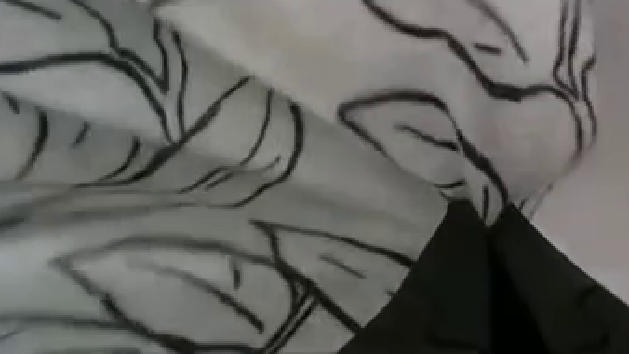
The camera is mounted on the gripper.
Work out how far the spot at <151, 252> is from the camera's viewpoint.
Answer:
11.9 centimeters
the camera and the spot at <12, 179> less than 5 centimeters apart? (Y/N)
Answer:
N
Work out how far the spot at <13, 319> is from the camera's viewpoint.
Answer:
12.2 centimeters
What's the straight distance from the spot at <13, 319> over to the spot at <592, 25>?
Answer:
12.2 centimeters
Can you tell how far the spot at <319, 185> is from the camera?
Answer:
11.5 centimeters
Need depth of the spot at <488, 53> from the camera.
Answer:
10.7 centimeters
